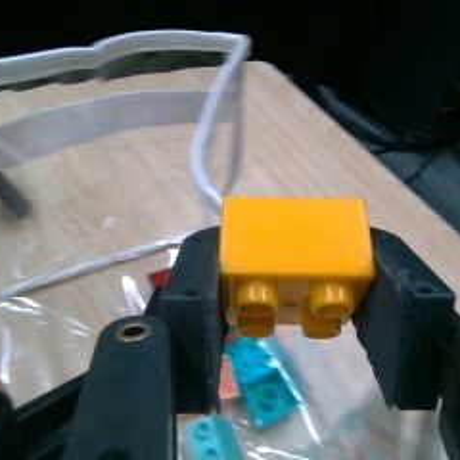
Query: how far away is the block at pixel (296, 253) from the camera in this shot
Answer in centimeters.
Result: around 8.3 centimetres
Query: Width of the block at pixel (296, 253) please. Answer in centimeters.
Result: around 3.0 centimetres
